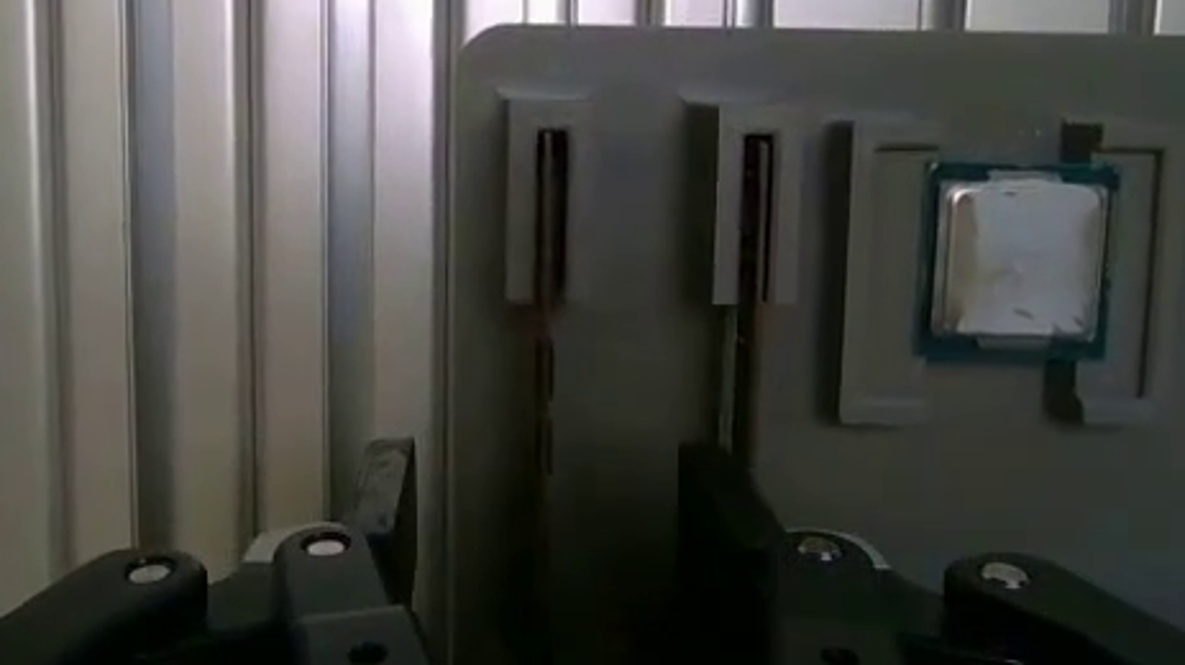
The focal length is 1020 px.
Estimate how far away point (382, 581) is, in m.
0.10
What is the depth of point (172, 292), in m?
0.21
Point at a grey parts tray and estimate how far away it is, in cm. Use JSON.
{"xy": [738, 226], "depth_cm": 18.3}
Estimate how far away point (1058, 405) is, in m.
0.20
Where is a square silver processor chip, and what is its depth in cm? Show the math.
Location: (1022, 239)
Opposite edges: (936, 253), (1105, 265)
Apparent size = √((1105 - 936)² + (265 - 253)²) = 169 px
Physical size ≈ 3.3 cm
Distance = focal length × physical size / apparent size = 1020 × 3.3 / 169 = 19.9 cm
